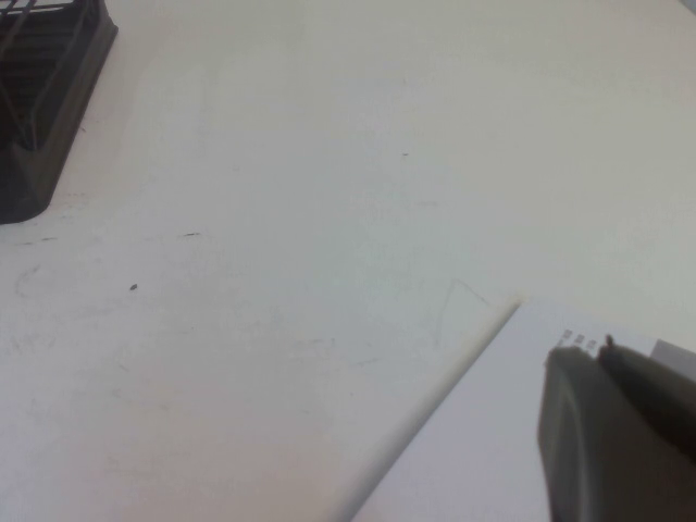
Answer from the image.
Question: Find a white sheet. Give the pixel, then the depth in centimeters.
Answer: (468,457), 24.1 centimetres

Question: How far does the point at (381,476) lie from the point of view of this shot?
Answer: 24.0 centimetres

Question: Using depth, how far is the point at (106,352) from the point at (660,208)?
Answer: 29.7 centimetres

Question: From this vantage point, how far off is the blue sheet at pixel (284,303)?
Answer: The camera can't see the blue sheet from here.

